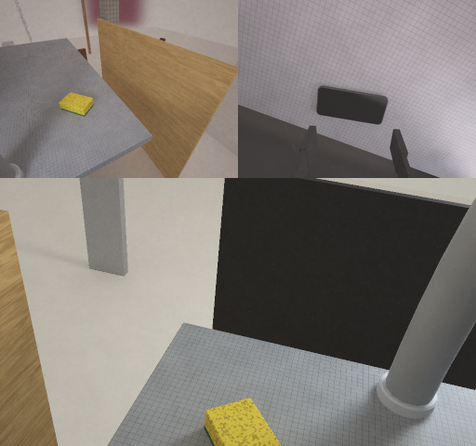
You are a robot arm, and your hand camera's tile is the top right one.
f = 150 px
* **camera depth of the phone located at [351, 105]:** 33 cm
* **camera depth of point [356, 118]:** 34 cm
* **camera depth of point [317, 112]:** 34 cm
